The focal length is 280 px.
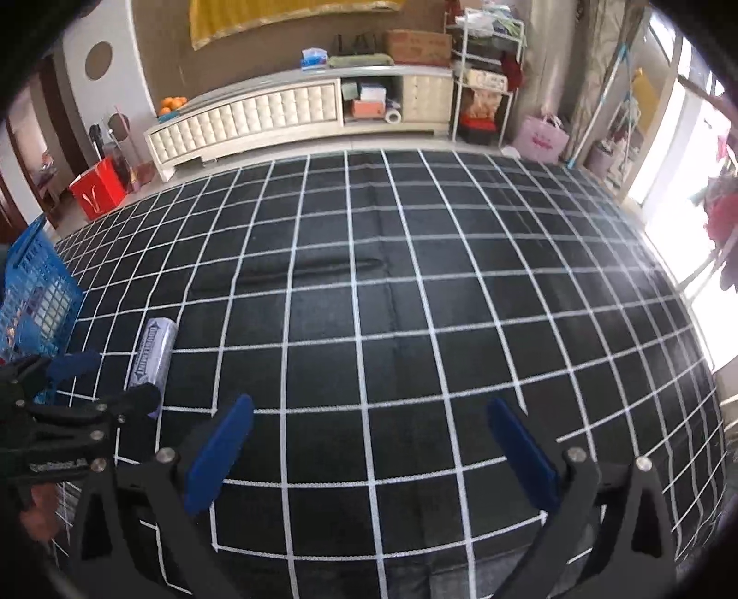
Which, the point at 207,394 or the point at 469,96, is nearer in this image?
the point at 207,394

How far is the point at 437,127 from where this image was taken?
128.0 cm

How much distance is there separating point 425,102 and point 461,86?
21.6cm

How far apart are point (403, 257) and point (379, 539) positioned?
0.218m

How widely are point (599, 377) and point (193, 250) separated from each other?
0.413 metres

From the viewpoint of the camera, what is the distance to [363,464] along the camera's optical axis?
6.11 inches

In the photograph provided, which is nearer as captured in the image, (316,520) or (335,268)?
(316,520)

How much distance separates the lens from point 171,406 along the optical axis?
170mm

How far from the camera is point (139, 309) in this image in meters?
0.220

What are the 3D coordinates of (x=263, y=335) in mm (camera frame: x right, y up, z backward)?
(-81, -17, -205)

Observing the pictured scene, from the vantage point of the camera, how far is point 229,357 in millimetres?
195

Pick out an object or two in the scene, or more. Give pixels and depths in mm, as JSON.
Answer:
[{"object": "gum pack", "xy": [152, 355], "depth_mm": 173}]

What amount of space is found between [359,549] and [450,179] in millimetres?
376

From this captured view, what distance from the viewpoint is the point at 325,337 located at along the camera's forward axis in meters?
0.203

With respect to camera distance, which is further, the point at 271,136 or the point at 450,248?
the point at 271,136

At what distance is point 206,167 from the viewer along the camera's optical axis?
125.7 centimetres

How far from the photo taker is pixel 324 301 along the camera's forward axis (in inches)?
8.66

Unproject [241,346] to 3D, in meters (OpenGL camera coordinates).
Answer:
(-0.098, -0.025, -0.200)
